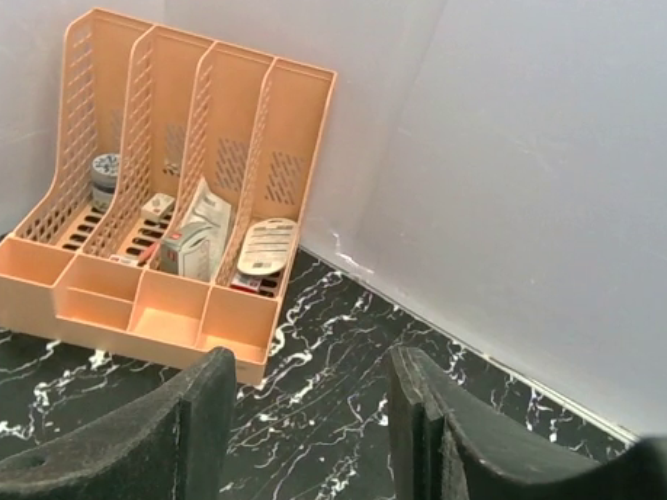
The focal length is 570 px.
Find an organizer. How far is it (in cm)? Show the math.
Pixel: (95, 300)
Endpoints: (113, 352), (196, 35)
Size in pixels = √((196 − 113)² + (352 − 35)²) = 328 px
Physical size ≈ 41.5 cm
Depth = focal length × physical size ÷ size in pixels = 570 × 41.5 ÷ 328 = 72.1 cm
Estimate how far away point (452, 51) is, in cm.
68.3
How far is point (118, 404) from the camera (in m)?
0.630
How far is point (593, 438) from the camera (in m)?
0.750
